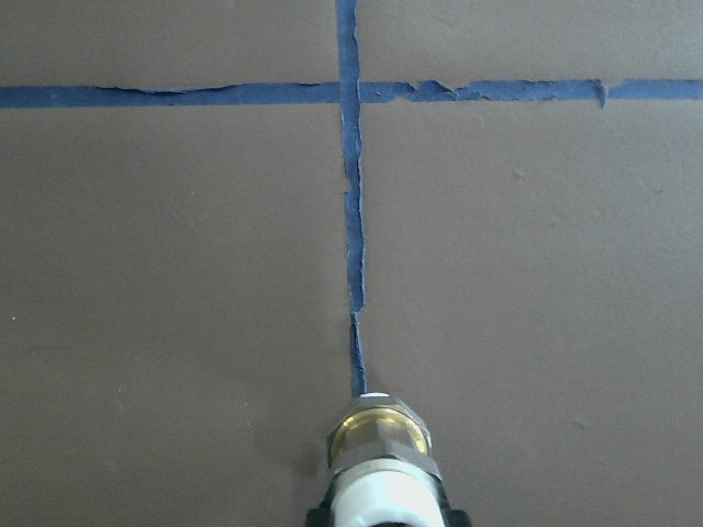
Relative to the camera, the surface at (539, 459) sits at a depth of 25.0 cm.
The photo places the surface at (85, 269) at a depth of 23.5 cm.
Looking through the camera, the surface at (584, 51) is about 25.5 cm away.
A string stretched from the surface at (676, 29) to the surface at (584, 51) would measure 5.1 cm.
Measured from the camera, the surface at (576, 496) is 25.2 cm away.
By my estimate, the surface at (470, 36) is 25.1 cm from the camera.
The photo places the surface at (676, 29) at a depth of 25.9 cm.
